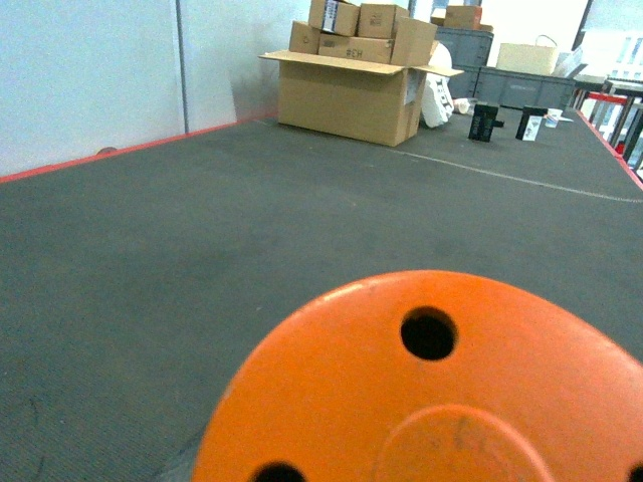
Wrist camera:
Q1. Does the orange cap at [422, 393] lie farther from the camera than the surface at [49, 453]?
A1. No

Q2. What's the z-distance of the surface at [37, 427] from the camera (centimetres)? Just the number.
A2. 34.7

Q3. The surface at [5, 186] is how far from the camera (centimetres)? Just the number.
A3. 80.0

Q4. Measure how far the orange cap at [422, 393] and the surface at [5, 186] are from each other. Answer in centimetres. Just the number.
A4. 100.2

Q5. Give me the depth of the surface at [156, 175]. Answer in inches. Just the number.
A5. 36.8

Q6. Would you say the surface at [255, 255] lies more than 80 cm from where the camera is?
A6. No

